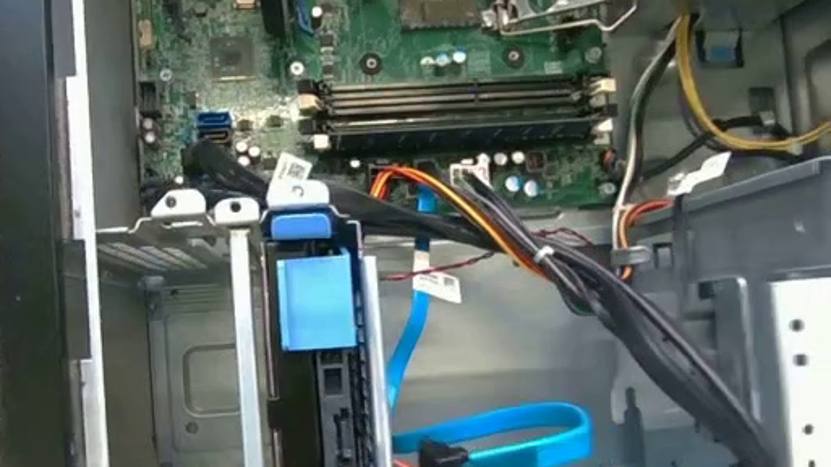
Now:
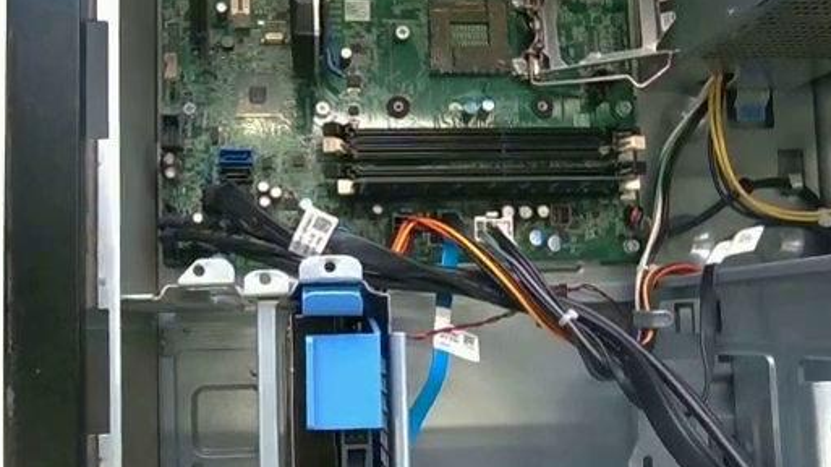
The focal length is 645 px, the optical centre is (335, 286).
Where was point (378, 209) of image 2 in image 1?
[355, 163]
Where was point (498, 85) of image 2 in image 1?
[468, 37]
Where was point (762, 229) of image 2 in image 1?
[728, 156]
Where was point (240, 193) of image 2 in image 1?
[217, 149]
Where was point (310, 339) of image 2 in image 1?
[281, 263]
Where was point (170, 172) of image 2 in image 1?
[150, 137]
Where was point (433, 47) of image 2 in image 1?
[402, 4]
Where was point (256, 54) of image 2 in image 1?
[229, 19]
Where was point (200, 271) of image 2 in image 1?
[171, 202]
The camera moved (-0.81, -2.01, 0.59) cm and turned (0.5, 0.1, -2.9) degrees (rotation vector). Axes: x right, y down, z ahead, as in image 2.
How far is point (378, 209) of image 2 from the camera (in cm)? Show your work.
Match in image 1: (355, 163)
Lens distortion: small
Without the rotation = (355, 163) rotated by (-0.5, -0.1, 2.9) degrees = (360, 170)
Parallax in y = 170 - 209 = -39 px
Pixels from centre = 170 - 286 = -116 px
Depth = (focal length * move down - pixels from centre * move ahead) / parallax = (645 * (-2.01) - (-116) * 0.59) / (-39) = (-1296.45 - (-68.44)) / (-39) = -1228.01 / (-39) = 31.5 cm
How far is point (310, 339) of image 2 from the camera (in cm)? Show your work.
Match in image 1: (281, 263)
Lens distortion: small
Without the rotation = (281, 263) rotated by (-0.5, -0.1, 2.9) degrees = (281, 266)
Parallax in y = 266 - 339 = -73 px
Pixels from centre = 266 - 286 = -20 px
Depth = (focal length * move down - pixels from centre * move ahead) / parallax = (645 * (-2.01) - (-20) * 0.59) / (-73) = (-1296.45 - (-11.8)) / (-73) = -1284.65 / (-73) = 17.6 cm
